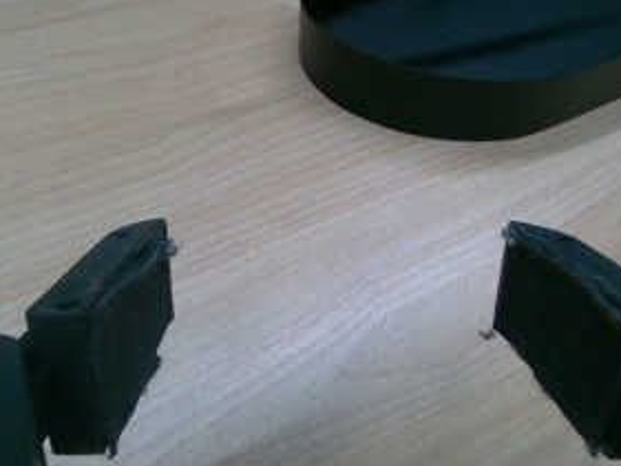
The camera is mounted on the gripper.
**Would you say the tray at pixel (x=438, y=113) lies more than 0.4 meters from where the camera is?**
No.

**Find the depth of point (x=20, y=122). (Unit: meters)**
Somewhere near 0.211 meters.

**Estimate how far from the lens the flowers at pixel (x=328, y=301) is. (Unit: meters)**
This photo doesn't show any flowers.

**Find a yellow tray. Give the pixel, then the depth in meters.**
I can't see the yellow tray here.

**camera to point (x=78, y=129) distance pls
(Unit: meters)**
It's 0.209 meters away.

